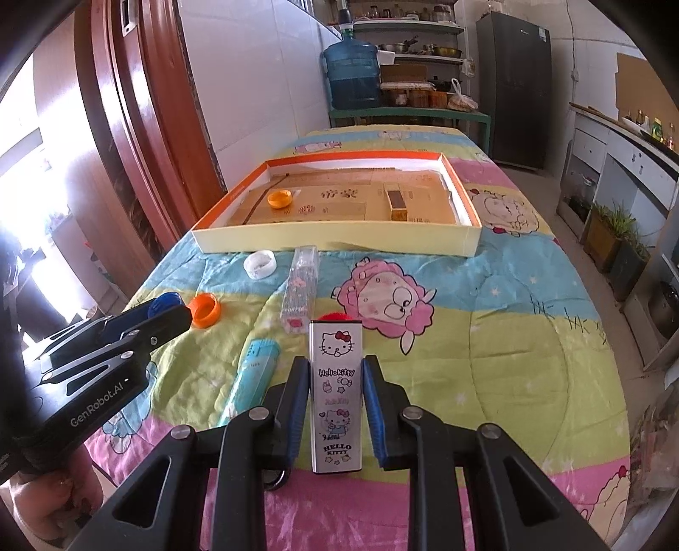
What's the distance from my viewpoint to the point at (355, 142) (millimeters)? 540mm.
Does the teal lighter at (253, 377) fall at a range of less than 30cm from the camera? yep
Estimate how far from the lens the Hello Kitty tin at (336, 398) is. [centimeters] Estimated at 11.2cm.
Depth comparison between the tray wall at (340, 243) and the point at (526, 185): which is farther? The farther one is the point at (526, 185).
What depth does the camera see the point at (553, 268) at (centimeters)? I'd estimate 19.4cm.
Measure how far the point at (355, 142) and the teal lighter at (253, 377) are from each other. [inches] Around 22.7in.
